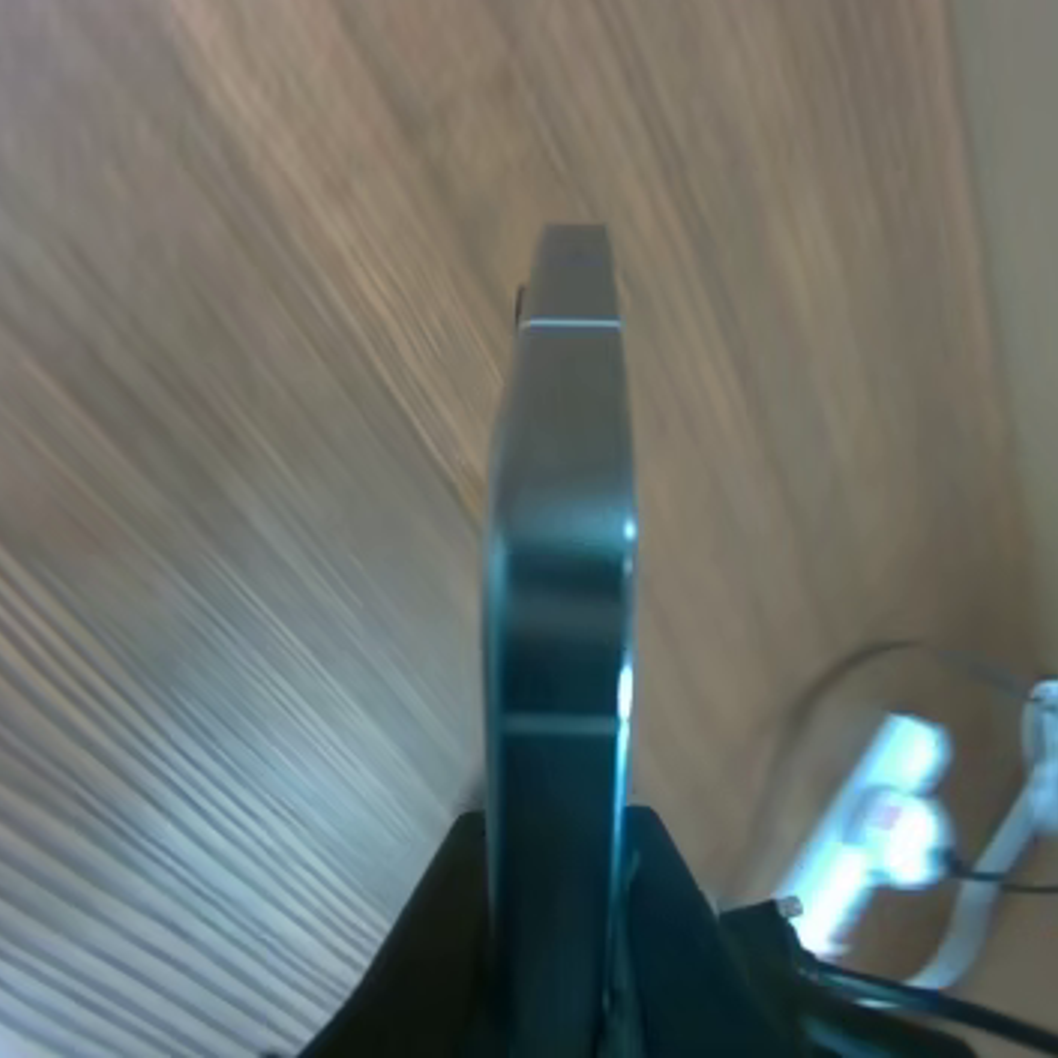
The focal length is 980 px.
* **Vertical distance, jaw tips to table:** 22.2 cm
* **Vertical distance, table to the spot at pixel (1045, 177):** 4.2 cm
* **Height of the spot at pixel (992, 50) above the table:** 2.3 cm
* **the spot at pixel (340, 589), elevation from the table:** 0.0 cm
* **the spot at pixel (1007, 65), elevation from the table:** 3.0 cm
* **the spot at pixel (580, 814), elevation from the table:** 24.3 cm
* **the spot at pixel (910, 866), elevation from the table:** 5.5 cm
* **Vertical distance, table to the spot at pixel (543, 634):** 24.1 cm
